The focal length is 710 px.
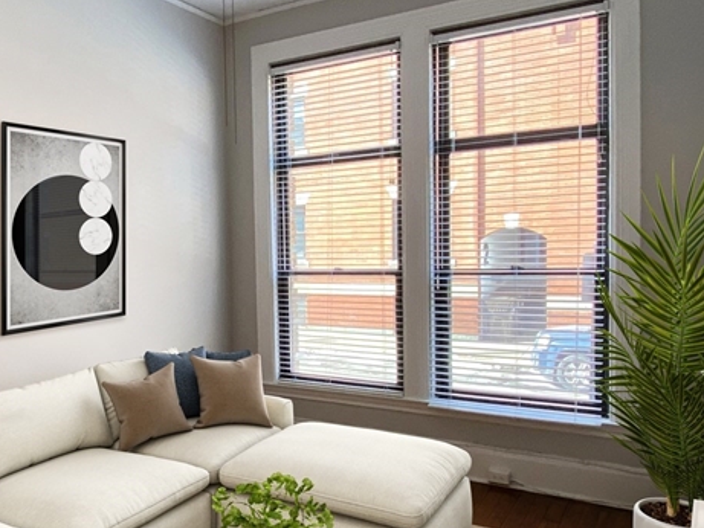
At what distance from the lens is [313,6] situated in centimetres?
473

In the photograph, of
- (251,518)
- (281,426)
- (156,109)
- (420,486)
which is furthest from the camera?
(156,109)

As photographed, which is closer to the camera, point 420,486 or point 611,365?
point 420,486

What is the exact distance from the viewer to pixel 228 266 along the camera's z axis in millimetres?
4972

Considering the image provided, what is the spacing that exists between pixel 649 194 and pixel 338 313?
1.81 m

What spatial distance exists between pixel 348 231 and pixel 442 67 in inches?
42.3

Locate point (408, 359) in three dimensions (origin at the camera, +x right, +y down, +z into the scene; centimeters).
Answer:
(31, 59, 442)

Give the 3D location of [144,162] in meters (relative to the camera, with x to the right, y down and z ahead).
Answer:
(-1.24, -0.60, 4.15)

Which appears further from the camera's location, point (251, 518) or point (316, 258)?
point (316, 258)

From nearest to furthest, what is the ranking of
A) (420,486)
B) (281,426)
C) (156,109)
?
1. (420,486)
2. (281,426)
3. (156,109)

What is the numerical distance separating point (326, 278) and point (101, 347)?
5.19ft

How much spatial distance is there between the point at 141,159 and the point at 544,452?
282 cm

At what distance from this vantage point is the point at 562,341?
4.11 meters

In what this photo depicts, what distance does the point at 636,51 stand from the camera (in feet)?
13.0

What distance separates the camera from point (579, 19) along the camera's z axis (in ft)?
13.6

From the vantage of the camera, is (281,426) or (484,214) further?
(484,214)

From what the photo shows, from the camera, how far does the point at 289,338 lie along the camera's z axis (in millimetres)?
4863

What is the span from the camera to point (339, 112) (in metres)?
4.70

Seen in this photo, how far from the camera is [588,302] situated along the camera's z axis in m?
4.06

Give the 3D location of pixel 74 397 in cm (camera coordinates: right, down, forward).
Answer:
(-127, 61, 305)

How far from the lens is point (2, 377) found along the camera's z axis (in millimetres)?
3144

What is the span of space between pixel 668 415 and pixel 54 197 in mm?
2890

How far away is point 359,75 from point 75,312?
2.29m
